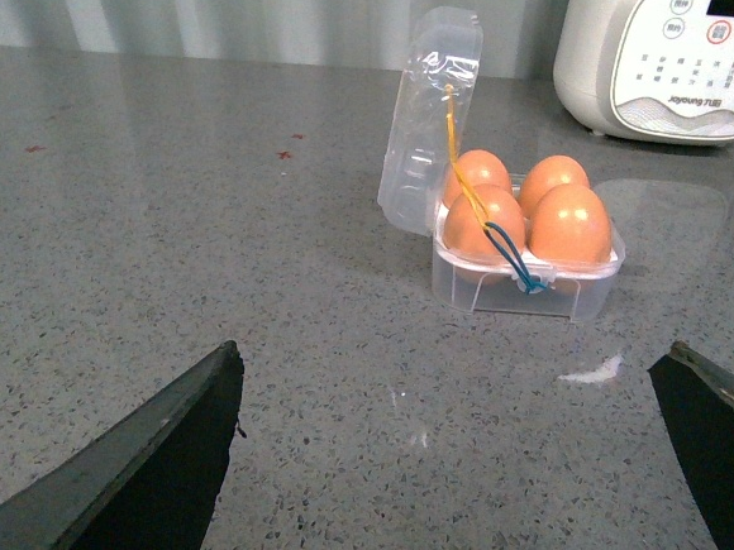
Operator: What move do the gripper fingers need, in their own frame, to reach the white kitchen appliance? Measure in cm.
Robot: 23.1cm to the right / 1.2cm up / 38.0cm forward.
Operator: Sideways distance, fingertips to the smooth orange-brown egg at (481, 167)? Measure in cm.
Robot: 3.6cm to the right.
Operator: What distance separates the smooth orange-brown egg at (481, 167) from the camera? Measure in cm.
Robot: 28.4cm.
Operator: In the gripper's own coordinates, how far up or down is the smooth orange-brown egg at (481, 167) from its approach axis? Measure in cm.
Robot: 3.0cm down.
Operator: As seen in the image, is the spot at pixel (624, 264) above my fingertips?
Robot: Yes.
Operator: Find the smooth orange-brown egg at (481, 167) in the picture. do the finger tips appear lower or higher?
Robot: Lower.
